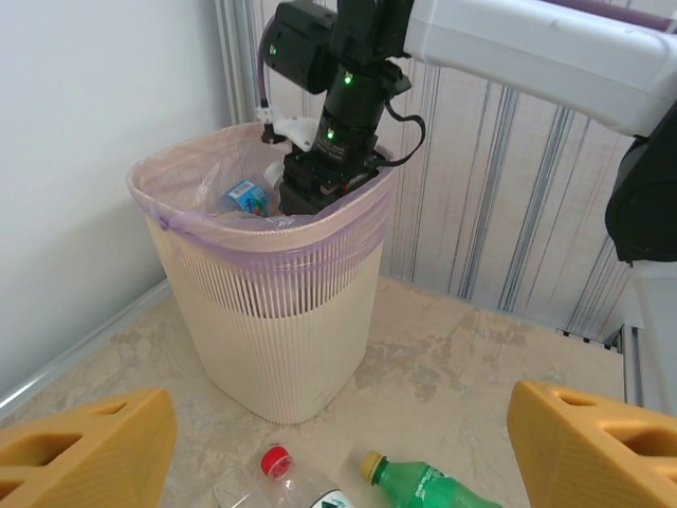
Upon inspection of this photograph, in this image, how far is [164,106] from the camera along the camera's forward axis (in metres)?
0.73

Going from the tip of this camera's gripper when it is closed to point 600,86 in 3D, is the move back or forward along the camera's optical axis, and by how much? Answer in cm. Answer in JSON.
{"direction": "forward", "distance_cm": 16.8}

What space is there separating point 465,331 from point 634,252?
390 mm

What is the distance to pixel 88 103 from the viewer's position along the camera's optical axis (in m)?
0.61

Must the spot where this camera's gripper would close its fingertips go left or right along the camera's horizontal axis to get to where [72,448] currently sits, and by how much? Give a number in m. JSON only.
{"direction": "left", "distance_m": 0.044}

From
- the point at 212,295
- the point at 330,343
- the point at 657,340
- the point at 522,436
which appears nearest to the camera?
the point at 522,436

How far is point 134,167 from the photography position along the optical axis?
0.43 meters

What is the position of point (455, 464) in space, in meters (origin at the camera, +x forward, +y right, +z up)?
(0.475, 0.141, -0.247)

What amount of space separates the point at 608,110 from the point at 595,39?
45 mm

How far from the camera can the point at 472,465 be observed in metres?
0.47

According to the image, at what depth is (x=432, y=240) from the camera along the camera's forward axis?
75.6 cm

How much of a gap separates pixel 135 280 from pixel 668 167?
31.50 inches

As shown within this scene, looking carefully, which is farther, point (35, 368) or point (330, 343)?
point (35, 368)

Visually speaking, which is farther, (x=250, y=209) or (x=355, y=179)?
(x=250, y=209)

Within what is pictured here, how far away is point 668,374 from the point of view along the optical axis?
0.32 meters

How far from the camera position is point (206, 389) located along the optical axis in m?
0.56

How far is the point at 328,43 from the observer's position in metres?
0.36

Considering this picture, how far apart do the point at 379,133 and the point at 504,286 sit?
347mm

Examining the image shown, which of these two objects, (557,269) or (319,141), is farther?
(557,269)

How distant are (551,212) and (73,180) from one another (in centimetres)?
73.5

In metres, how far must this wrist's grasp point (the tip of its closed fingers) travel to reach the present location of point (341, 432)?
0.46

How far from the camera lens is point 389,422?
0.52 metres

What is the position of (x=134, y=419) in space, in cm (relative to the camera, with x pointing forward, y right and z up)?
(7.9, -3.8, -3.2)

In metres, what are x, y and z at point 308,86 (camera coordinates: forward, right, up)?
(0.388, -0.024, 0.156)

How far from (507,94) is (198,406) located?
0.60 meters

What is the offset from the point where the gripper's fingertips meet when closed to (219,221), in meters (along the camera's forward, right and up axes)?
(0.245, -0.095, 0.058)

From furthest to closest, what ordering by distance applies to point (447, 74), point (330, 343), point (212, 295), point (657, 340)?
point (447, 74) → point (330, 343) → point (212, 295) → point (657, 340)
